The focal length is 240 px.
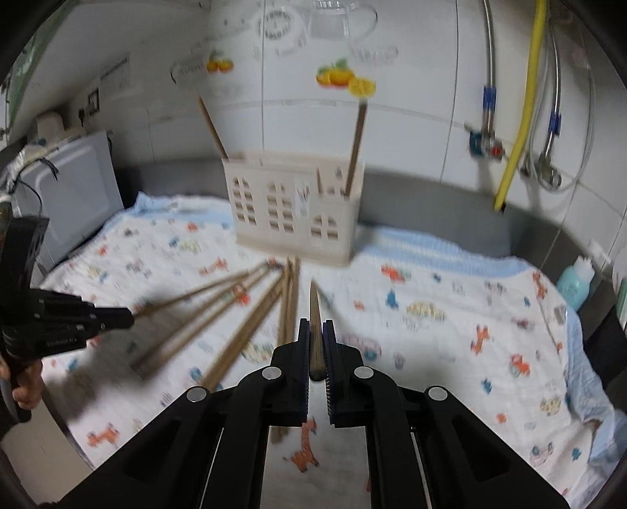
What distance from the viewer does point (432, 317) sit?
0.895 ft

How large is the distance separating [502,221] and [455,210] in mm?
106

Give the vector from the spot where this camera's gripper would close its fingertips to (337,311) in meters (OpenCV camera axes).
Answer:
(0.028, 0.017, 0.154)

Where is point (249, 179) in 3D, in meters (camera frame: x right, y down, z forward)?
(-0.085, -0.116, 0.302)

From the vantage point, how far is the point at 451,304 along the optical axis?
288mm

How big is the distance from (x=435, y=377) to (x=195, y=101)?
0.616 meters

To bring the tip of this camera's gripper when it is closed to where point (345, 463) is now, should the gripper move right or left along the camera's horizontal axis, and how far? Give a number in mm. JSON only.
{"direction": "right", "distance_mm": 25}

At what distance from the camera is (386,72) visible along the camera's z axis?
27.8 cm

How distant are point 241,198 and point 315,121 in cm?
18.9

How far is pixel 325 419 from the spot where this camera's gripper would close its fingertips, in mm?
112

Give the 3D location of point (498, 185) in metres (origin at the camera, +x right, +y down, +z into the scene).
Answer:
(0.340, -0.149, 0.326)

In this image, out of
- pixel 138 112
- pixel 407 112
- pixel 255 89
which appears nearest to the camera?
pixel 407 112

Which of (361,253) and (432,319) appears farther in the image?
(361,253)

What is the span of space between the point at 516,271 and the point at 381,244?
0.266m

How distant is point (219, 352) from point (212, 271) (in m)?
0.141

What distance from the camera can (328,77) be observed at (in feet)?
1.010

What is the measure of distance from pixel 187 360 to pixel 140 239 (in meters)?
0.323

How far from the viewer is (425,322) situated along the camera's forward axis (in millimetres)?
267

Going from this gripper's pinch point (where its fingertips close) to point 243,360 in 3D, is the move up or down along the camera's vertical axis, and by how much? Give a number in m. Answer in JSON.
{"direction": "down", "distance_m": 0.059}

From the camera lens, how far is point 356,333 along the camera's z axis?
25.8cm

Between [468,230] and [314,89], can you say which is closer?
[314,89]

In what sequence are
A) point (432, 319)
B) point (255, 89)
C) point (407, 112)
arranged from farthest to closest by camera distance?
1. point (255, 89)
2. point (407, 112)
3. point (432, 319)

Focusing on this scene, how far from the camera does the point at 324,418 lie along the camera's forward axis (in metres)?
0.183

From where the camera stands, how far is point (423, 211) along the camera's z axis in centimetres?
38.5

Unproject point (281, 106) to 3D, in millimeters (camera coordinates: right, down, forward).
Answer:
(-56, -285, 358)

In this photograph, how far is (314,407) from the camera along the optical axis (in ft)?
0.628

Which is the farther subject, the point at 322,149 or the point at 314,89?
the point at 322,149
